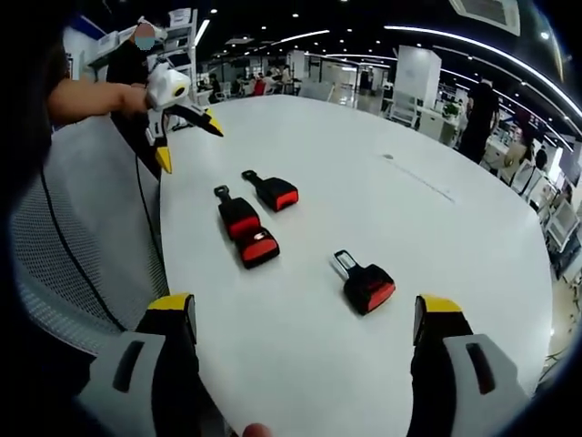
pixel <335, 371> distance from viewpoint: 16cm
pixel <390, 272> range from camera: 26cm
pixel <345, 152> camera distance: 59cm
pixel <456, 222> camera range: 35cm
